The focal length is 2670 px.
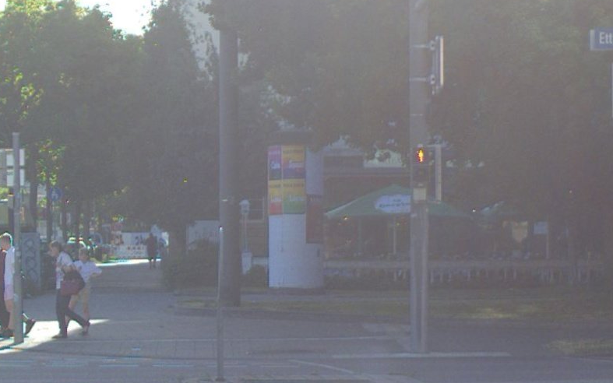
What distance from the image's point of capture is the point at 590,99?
45027mm

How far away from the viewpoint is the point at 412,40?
49011 mm

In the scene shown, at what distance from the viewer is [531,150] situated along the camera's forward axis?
169 feet

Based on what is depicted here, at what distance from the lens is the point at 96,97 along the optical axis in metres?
75.8

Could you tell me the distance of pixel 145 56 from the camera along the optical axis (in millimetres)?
78998

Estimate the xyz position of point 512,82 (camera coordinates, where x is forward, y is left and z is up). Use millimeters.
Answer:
(45161, -3460, 1821)

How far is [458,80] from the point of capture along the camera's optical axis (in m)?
40.7

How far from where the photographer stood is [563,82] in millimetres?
44523

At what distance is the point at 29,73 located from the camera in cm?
7831

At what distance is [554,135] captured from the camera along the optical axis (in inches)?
1990
